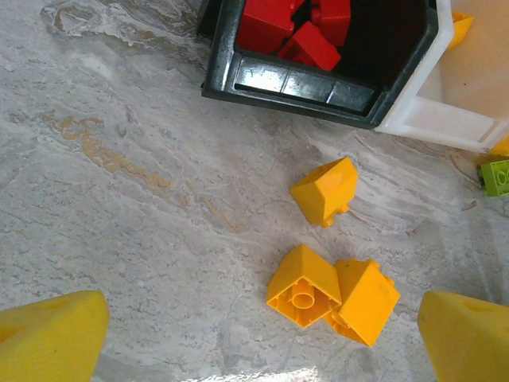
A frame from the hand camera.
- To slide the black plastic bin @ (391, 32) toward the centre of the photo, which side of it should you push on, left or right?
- right
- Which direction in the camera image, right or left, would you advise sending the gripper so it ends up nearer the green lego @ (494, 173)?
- right
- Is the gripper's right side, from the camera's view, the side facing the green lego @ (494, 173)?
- yes
